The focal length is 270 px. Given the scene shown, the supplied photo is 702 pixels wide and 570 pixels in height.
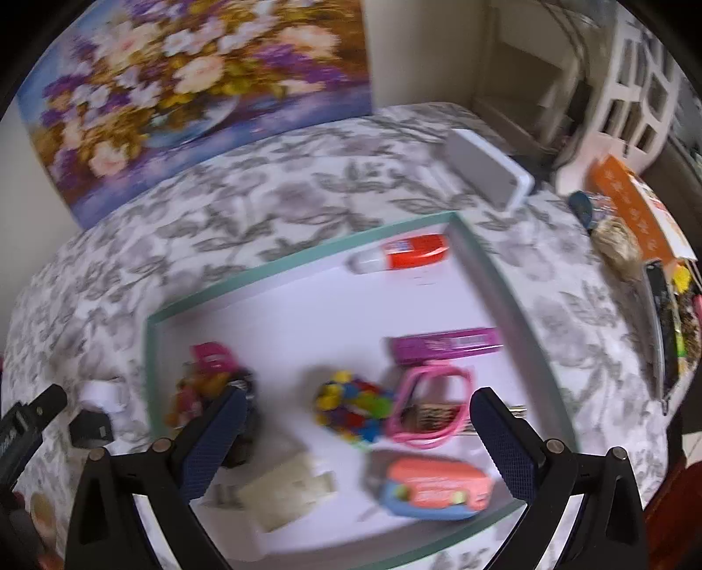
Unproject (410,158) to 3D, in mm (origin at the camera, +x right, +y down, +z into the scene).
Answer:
(68, -187, 293)

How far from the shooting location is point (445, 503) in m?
0.13

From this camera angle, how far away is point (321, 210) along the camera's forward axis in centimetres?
25.9

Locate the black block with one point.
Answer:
(90, 428)

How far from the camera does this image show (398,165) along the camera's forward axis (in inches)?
11.27

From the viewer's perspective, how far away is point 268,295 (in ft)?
0.71

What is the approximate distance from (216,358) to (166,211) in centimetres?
26.4

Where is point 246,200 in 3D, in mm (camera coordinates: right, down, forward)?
(-125, -124, 274)

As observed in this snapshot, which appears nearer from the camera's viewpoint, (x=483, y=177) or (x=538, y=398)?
(x=538, y=398)

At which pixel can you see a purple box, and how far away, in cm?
[448, 344], 18.2 cm

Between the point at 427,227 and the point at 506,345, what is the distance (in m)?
0.12

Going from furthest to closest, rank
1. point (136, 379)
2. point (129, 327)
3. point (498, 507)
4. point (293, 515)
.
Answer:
point (129, 327)
point (136, 379)
point (498, 507)
point (293, 515)

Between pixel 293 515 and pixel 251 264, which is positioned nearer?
pixel 293 515

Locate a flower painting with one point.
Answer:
[193, 88]

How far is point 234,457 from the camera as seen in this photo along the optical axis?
0.462ft

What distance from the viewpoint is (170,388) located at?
0.611ft

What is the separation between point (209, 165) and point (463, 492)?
47.6cm

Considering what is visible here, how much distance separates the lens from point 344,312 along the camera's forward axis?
8.23 inches

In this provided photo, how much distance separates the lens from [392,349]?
19.5 cm

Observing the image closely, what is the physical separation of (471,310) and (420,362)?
6.5 cm

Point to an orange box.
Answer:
[632,206]

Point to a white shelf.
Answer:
(636, 101)

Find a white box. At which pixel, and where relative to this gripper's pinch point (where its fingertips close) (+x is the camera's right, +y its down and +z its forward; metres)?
[492, 171], offset (0.145, -0.184, 0.106)
